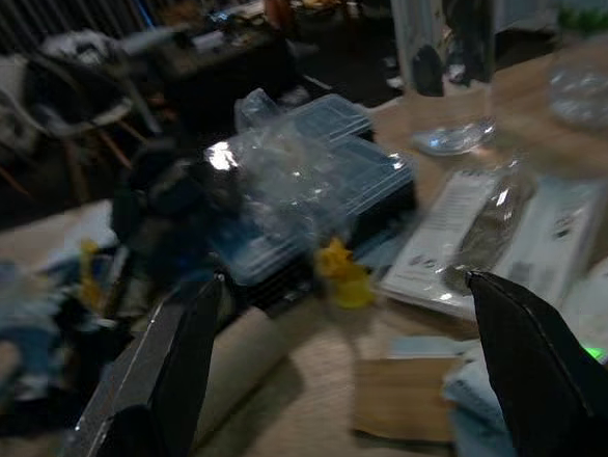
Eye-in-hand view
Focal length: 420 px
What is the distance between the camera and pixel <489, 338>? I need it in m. 0.095 m
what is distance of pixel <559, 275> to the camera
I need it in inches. 10.0 in
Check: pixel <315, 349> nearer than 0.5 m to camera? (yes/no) Yes
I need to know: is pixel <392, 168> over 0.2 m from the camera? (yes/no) Yes
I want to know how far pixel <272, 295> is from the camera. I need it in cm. 31.1 cm
